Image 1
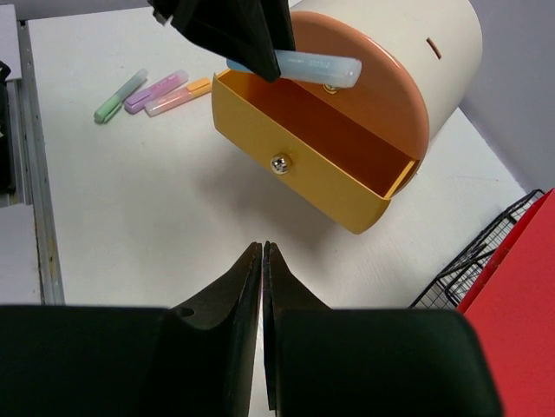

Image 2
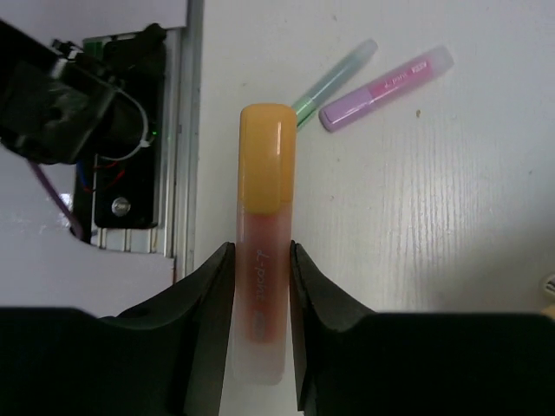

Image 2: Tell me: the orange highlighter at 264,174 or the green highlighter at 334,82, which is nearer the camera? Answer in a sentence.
Between the green highlighter at 334,82 and the orange highlighter at 264,174, the nearer to the camera turns out to be the orange highlighter.
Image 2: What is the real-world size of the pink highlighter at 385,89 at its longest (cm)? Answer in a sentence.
The object referred to as the pink highlighter at 385,89 is roughly 12.1 centimeters long.
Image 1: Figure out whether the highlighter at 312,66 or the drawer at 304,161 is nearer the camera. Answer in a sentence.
Of the highlighter at 312,66 and the drawer at 304,161, the one nearer the lens is the highlighter.
